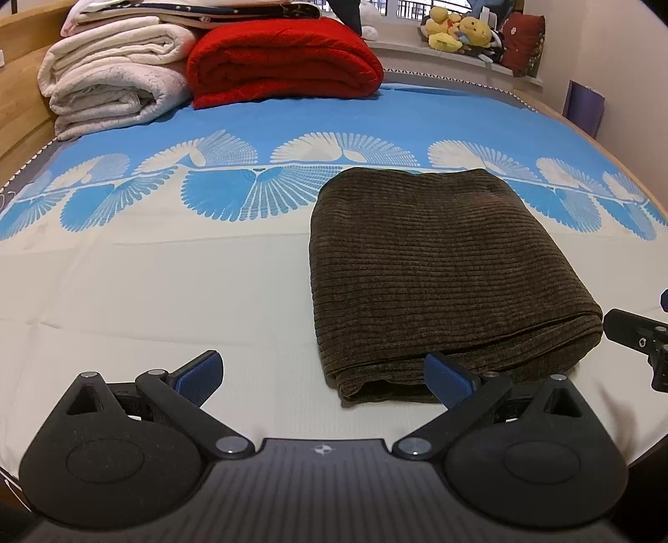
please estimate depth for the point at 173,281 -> 33.6 cm
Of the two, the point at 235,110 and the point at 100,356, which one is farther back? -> the point at 235,110
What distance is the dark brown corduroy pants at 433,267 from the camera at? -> 27.4 cm
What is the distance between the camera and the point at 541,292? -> 23.8 cm
